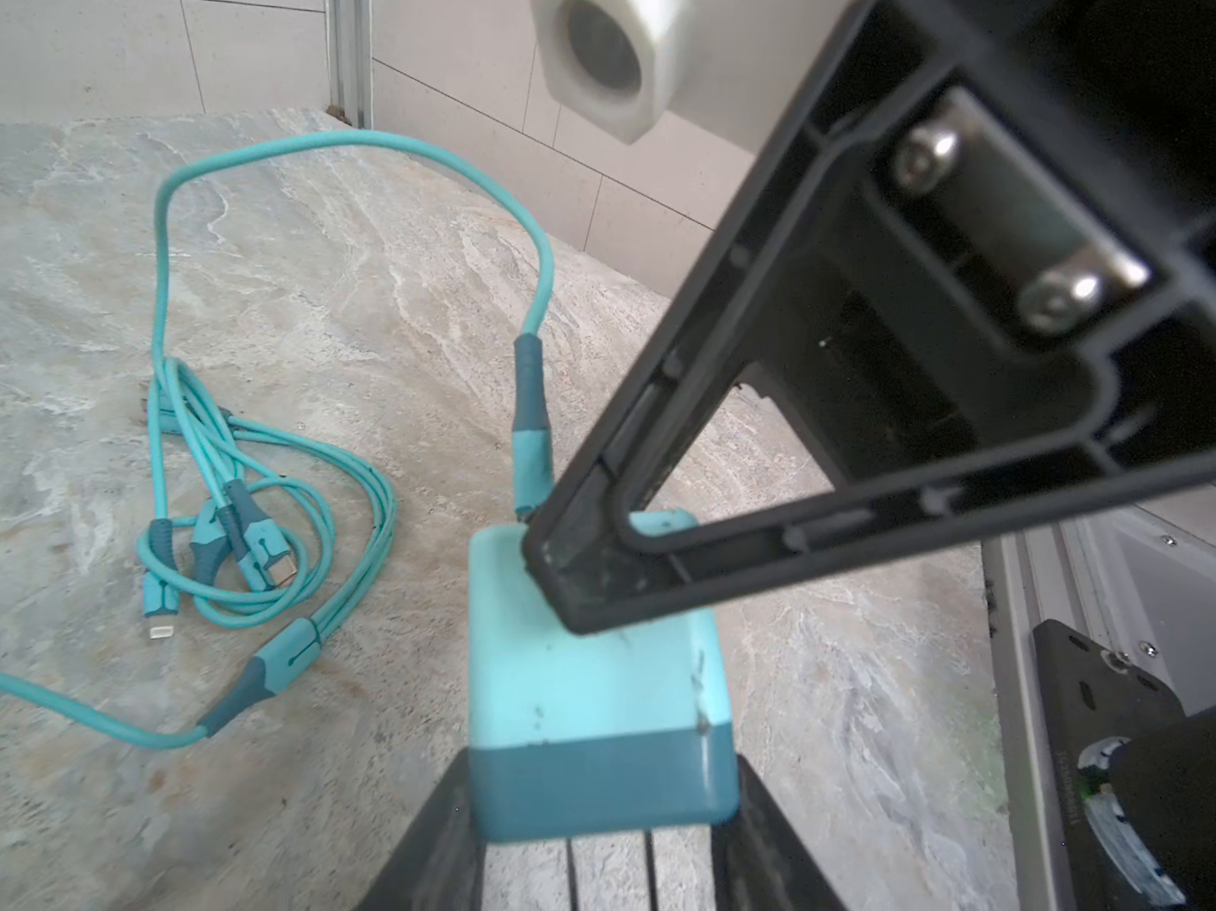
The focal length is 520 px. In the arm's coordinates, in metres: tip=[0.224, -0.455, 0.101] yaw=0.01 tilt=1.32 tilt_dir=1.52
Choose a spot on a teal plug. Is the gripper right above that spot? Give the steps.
Teal plug: at (590, 690)
Going straight down, the gripper lands at: (586, 777)
Offset right in the image ~ -0.006 m
Offset up in the image ~ 0.002 m
Image right, in the arm's axes = (cos(yaw), sin(yaw)) = (cos(0.01), sin(0.01)) = (1.000, 0.010)
Image up, in the arm's axes = (-sin(yaw), cos(yaw)) = (-0.010, 1.000)
Move = offset right * image right + offset up * image up = -0.006 * (1.000, 0.010) + 0.002 * (-0.010, 1.000) = (-0.006, 0.002) m
Target = tip + move = (0.224, -0.455) + (-0.006, 0.002) = (0.218, -0.453) m
Distance to move = sqrt((-0.006)**2 + 0.002**2) = 0.006 m
Lined up (within 0.02 m)? 0.006 < 0.02, so yes
